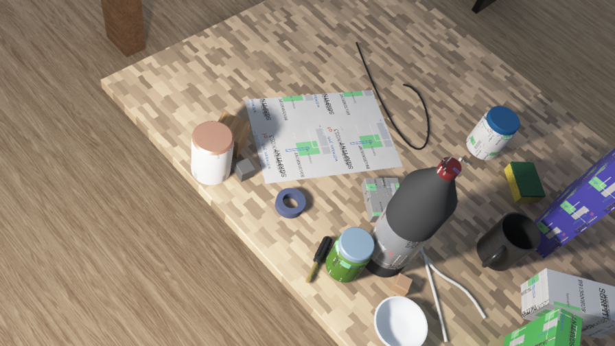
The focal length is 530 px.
How far from the camera would you say the jar at pixel <350, 255> is? A rough figure will do. Answer in a sentence. The camera is 857 millimeters from the jar at pixel <350, 255>.
What's the distance to the box at pixel <378, 195> from the camera position? A rough figure will do. Tell me briefly. 1021 millimeters or so.
Camera distance of pixel <349, 114>? A rough figure will do. Answer in a sentence. I'd say 1153 millimeters.
Pixel <521, 314> and pixel <229, 257>: which one is nearer to the camera? Answer in a sentence. Pixel <521, 314> is closest.
